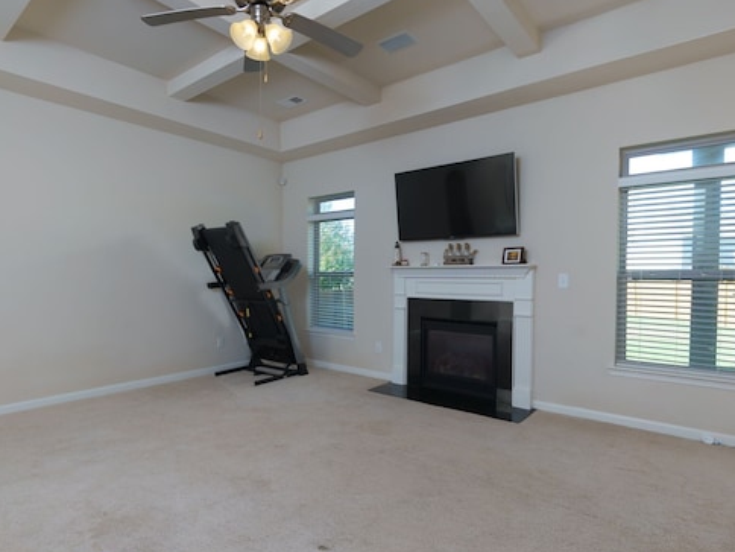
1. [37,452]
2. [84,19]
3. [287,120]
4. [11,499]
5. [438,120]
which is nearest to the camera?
[11,499]

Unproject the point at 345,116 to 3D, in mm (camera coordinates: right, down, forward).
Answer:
(-270, -1819, 4921)

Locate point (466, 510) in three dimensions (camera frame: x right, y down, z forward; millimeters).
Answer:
(515, 1233, 2250)

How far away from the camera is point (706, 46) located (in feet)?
10.6

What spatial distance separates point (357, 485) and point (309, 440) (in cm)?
75

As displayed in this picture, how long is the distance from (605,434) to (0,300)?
5.15 metres

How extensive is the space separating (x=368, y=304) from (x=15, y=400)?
11.9ft

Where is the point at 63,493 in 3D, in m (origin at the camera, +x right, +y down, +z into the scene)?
(-1.72, 1.22, 2.22)

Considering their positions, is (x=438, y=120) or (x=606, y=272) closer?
(x=606, y=272)

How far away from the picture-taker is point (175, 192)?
15.8ft

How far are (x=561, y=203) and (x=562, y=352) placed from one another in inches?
52.4

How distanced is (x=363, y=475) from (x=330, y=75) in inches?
134

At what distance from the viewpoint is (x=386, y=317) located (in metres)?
5.04

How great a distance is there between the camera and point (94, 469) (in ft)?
8.28

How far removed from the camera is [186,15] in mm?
2340

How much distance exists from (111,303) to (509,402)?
4.12 meters

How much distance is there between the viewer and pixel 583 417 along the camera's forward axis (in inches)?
150

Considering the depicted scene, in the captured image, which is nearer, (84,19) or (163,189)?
(84,19)

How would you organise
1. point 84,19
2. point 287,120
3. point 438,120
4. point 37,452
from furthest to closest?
point 287,120
point 438,120
point 84,19
point 37,452

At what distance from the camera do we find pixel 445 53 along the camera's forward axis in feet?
13.1

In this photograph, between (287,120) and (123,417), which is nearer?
(123,417)

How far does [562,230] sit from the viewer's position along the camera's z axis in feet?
13.0

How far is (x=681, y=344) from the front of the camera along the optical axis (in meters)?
3.53
